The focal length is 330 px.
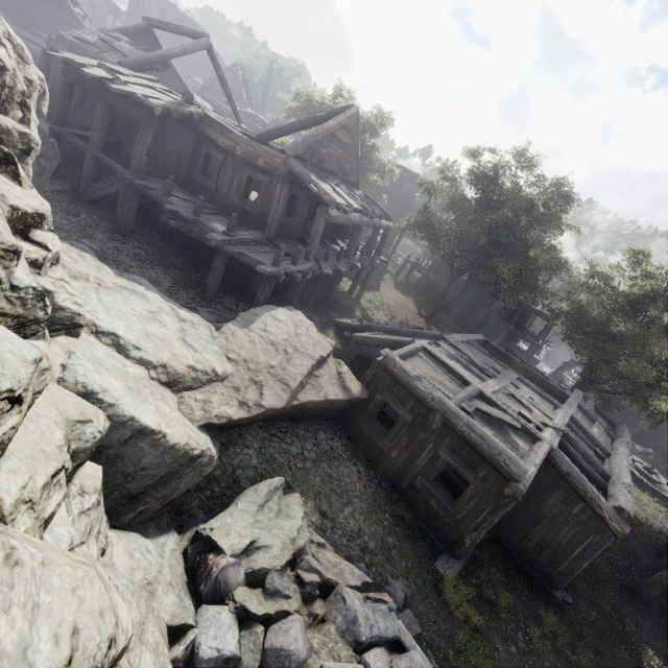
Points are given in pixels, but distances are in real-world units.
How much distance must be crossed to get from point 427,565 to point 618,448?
916 cm

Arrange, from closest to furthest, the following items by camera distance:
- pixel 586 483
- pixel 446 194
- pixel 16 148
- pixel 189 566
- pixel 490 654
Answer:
1. pixel 189 566
2. pixel 16 148
3. pixel 490 654
4. pixel 586 483
5. pixel 446 194

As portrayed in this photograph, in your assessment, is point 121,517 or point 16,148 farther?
point 16,148

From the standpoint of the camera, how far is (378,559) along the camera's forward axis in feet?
24.6

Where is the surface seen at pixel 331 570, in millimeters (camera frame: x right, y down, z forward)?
(-49, 4465, 6309)

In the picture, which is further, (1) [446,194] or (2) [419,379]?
(1) [446,194]

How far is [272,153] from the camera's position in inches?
508

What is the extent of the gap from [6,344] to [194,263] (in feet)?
42.6

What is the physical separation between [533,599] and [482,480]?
3940 mm

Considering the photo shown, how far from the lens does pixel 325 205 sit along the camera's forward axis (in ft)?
41.7

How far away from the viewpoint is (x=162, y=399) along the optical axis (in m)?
5.90

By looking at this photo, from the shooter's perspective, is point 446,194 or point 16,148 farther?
point 446,194

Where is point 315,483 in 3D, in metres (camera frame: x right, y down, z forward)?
(-0.46, 3.74, 8.34)

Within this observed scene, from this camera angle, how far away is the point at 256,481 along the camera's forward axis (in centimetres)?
754

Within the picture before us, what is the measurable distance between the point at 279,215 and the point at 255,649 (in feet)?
41.6

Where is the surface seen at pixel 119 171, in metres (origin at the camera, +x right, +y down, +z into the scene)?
(-8.03, -6.07, 12.50)

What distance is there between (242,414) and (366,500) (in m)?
4.26

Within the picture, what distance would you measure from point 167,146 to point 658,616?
25.2m

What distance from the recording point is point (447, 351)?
1234 centimetres

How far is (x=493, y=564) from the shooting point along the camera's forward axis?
904 cm

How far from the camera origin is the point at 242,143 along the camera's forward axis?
43.5ft

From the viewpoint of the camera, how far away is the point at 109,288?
7.62m

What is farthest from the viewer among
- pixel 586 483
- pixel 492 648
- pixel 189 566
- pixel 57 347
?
pixel 586 483
